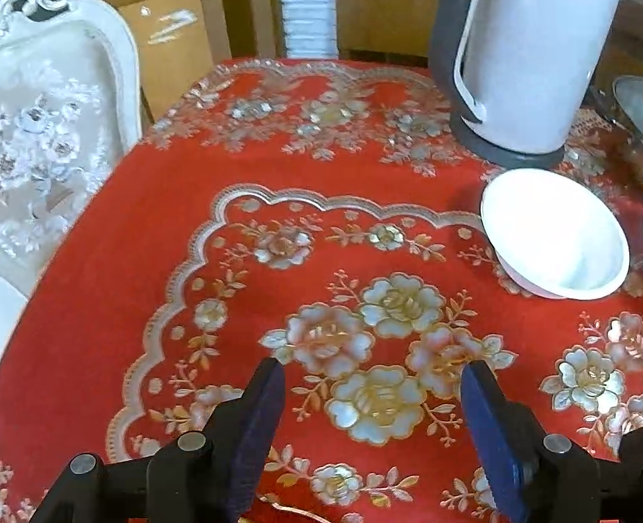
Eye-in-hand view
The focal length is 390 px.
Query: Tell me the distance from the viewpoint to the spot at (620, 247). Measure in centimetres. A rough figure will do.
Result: 24 cm
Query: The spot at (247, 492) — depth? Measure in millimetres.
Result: 77 mm
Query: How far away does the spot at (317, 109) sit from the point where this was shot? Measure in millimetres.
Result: 437 mm
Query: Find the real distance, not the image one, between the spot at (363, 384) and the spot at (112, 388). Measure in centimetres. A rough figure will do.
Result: 19 cm
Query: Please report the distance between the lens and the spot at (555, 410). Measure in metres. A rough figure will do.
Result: 0.22 m
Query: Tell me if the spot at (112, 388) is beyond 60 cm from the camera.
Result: no
